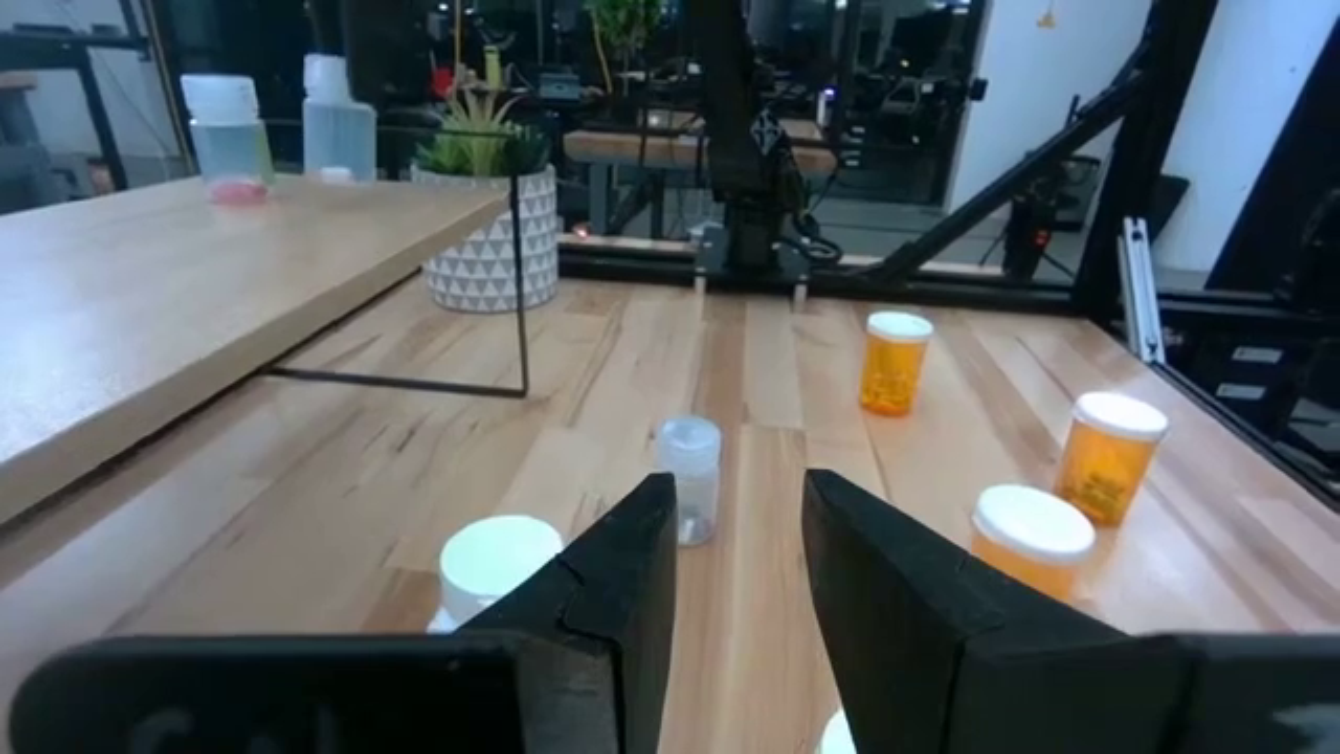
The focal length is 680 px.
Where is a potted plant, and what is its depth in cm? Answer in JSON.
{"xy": [467, 158], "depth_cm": 59.6}
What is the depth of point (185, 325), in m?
0.212
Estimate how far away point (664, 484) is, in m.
0.101
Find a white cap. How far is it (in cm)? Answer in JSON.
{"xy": [1026, 520], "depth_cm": 27.2}
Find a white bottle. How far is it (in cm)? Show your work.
Pixel: (338, 118)
Edge pixels: (340, 57), (340, 179)
Apparent size = 179 - 57 = 122 px
Real size ≈ 6.0 cm
Distance from the camera = focal length * real size / apparent size = 680 * 6.0 / 122 = 33.4 cm
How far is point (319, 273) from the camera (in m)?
0.267
